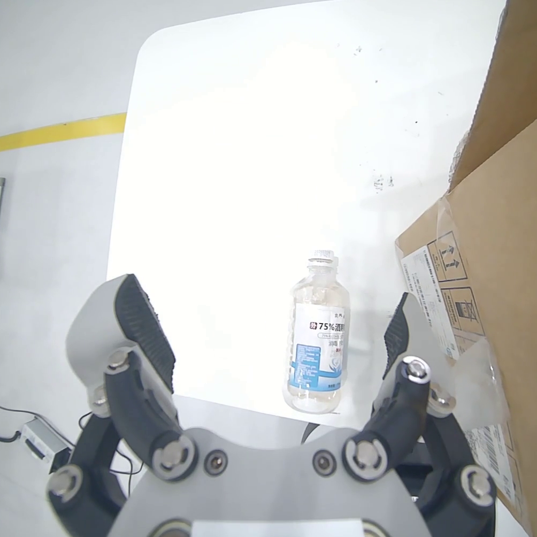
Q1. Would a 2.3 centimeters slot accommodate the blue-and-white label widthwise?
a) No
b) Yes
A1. a) No

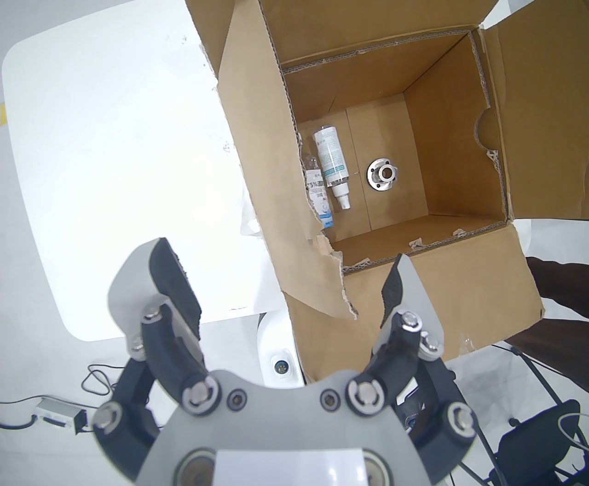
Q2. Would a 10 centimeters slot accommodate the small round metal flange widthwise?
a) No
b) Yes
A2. b) Yes

